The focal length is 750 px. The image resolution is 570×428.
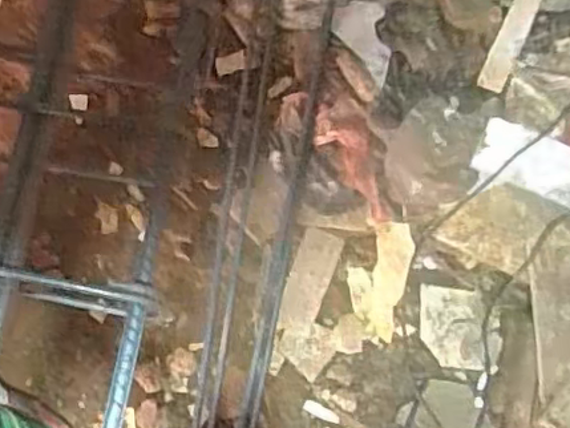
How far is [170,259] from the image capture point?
4.417ft

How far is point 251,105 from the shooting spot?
145.7 cm

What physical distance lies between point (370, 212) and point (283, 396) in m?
0.370

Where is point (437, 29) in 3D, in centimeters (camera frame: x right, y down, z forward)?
(27.2, -33.5, 145.8)

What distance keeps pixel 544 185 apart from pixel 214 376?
2.185ft

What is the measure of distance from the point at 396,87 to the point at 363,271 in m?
0.342

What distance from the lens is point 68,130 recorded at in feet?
4.553

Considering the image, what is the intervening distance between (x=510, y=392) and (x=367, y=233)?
0.371m

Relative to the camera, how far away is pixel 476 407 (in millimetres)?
1373

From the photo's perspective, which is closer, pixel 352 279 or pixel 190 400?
pixel 190 400

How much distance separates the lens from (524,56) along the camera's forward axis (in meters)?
1.456

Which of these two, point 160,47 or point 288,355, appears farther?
point 160,47

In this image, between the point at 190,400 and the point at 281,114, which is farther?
the point at 281,114

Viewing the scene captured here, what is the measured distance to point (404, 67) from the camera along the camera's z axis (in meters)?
1.446

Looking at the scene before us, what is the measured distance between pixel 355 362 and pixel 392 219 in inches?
10.48

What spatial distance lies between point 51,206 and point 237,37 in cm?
49.6

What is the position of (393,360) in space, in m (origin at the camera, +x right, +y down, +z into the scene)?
(0.191, 0.265, 1.379)

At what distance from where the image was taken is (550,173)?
140.7 centimetres

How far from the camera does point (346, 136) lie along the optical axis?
1.432 metres

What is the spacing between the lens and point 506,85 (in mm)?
1441

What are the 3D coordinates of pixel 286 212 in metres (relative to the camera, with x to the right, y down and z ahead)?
(-0.001, -0.003, 1.411)
